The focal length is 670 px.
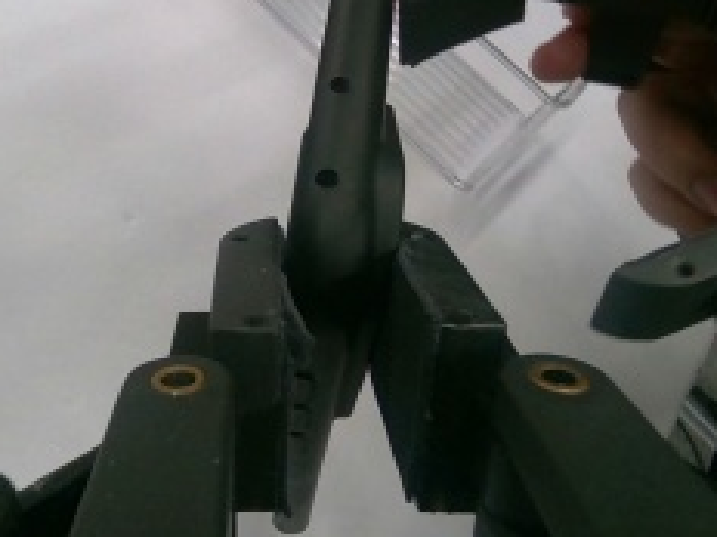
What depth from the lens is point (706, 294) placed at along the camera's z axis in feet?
0.46

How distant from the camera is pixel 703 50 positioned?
22.4 cm

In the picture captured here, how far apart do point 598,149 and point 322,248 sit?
0.40m

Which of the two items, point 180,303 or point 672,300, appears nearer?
point 672,300

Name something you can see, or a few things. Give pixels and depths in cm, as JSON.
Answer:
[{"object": "case", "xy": [350, 131], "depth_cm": 9.8}]

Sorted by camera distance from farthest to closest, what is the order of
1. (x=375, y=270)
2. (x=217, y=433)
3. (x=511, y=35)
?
(x=511, y=35)
(x=375, y=270)
(x=217, y=433)

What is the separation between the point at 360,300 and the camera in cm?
9.5

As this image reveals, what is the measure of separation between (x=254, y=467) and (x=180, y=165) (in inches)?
9.35

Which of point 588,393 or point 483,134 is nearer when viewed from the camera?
point 588,393

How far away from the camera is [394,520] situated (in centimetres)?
26.5

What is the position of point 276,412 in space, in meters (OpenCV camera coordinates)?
(-0.010, 0.017, 0.077)

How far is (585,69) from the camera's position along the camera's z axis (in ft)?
0.69

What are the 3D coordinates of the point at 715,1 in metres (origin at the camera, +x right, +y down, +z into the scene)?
(0.088, -0.067, 0.181)

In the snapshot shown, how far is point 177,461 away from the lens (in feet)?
0.19

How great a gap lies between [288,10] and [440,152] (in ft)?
0.38

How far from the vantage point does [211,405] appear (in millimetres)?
67

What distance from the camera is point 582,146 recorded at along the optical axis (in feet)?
1.46

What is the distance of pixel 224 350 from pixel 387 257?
0.097ft
